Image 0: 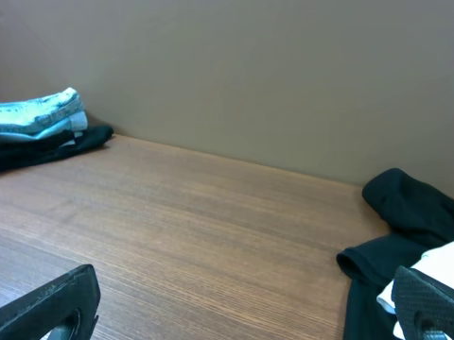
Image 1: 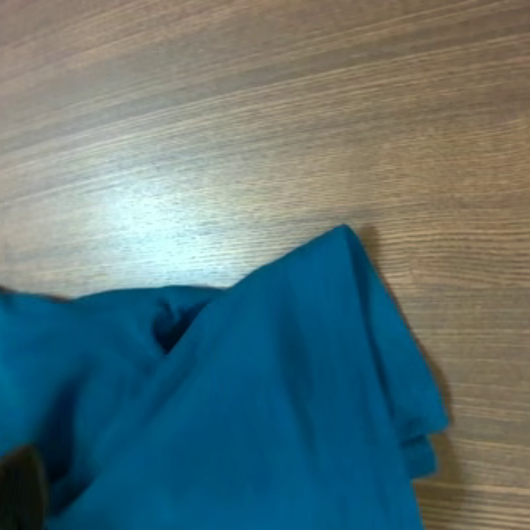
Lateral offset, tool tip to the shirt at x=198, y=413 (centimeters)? Left 7.1cm
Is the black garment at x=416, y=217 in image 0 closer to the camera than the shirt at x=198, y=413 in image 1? No
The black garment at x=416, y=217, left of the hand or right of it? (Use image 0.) Right
